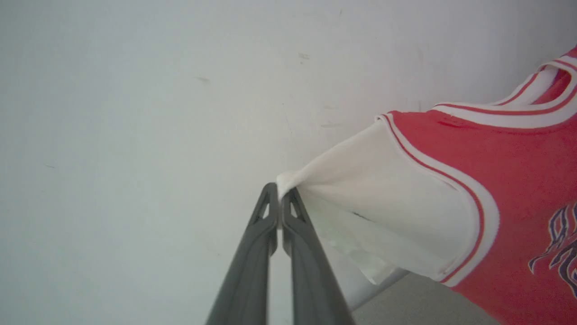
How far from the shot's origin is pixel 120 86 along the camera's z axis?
0.855ft

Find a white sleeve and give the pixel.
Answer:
[383,203]
